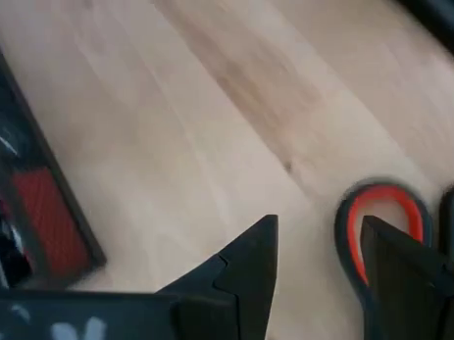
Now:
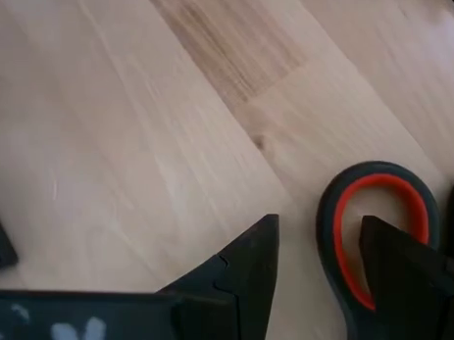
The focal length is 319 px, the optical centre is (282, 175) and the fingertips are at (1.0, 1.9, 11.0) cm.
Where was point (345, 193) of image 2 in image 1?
[356, 203]
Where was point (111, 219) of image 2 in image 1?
[174, 229]
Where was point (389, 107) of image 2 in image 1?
[390, 134]
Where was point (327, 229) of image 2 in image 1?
[343, 234]
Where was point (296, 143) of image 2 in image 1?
[317, 166]
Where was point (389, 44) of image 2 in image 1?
[388, 84]
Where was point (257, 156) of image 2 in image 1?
[287, 177]
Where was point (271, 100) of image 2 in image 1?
[294, 131]
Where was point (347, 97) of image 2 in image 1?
[355, 127]
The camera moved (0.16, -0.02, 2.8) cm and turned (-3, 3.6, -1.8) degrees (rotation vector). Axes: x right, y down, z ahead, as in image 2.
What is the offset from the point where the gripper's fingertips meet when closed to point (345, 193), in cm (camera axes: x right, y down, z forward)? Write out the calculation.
In image 1: (356, 203)
Lens distortion: small, but there's too little parallax to triangulate reliably
Depth by eye ≈ 9.6 cm
Right of the camera = (x - centre x) × depth / focal length = (345 - 282) × 9.6 / 319 = 1.9 cm
Down from the camera = (y - centre y) × depth / focal length = (193 - 175) × 9.6 / 319 = 0.5 cm
Offset = (right, down, depth) - fingertips = (1.9, 0.5, 9.6) - (1.0, 1.9, 11.0) = (0.9, -1.4, -1.4) cm
If I closed now, would that point be between the fingertips? maybe
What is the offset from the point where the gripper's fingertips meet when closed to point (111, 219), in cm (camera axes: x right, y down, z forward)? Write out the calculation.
In image 1: (174, 229)
Lens distortion: small
Without the rotation = (174, 229) rotated by (3, -3.6, 1.8) degrees = (151, 209)
Parallax in x = 151 - 111 = 40 px
Pixels from centre = 151 - 282 = -131 px
Depth = (focal length × move right - pixels from centre × move ahead) / parallax = (319 × 0.16 - (-131) × 2.8) / 40 = (51.04 - (-366.8)) / 40 = 417.84 / 40 = 10.4 cm
Right of the camera = (x - centre x) × depth / focal length = (111 - 282) × 10.4 / 319 = -5.6 cm
Down from the camera = (y - centre y) × depth / focal length = (219 - 175) × 10.4 / 319 = 1.4 cm
Offset = (right, down, depth) - fingertips = (-5.6, 1.4, 10.4) - (1.0, 1.9, 11.0) = (-6.6, -0.5, -0.6) cm
If I closed now, would that point be between the fingertips? no
